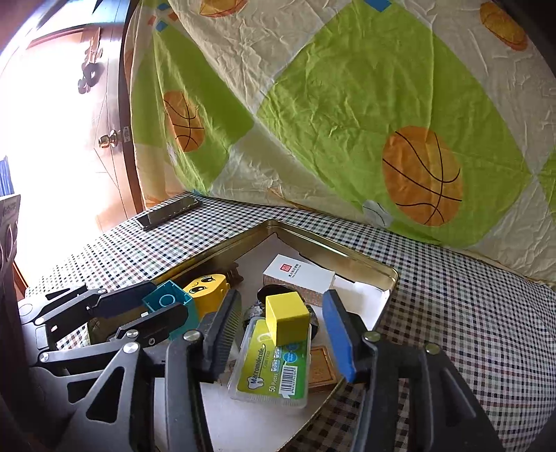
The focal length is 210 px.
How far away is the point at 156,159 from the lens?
53.3cm

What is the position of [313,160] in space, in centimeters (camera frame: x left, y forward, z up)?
(-5.9, 36.3, 14.1)

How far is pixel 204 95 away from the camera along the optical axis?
0.370 m

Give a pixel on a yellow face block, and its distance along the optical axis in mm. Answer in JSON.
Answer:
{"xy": [206, 290], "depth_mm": 185}

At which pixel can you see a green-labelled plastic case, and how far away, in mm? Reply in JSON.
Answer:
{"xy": [274, 364], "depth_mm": 129}

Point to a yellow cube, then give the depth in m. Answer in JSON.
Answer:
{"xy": [286, 318], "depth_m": 0.132}

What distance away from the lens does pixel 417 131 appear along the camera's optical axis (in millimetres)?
245

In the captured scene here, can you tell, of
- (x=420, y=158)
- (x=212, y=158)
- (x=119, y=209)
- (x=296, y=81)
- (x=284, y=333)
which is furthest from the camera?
(x=119, y=209)

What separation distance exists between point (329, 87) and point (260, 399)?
0.389 meters

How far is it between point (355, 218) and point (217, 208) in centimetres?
30.3

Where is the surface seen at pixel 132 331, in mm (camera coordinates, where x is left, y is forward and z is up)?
(83, 90, -52)

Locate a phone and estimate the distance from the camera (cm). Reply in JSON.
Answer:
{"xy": [168, 212], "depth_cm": 44.4}

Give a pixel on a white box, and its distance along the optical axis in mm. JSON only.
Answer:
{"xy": [298, 274], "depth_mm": 241}

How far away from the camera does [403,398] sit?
5.20 inches

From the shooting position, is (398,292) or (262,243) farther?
(262,243)

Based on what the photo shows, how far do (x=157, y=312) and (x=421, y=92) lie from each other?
0.404 meters

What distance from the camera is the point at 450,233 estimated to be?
0.961 ft

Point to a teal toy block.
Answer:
[166, 300]

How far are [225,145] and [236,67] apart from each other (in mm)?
175

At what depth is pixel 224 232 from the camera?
0.380 m

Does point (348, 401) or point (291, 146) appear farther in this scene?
point (291, 146)

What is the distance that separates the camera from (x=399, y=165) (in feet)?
0.937

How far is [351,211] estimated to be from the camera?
1.297ft
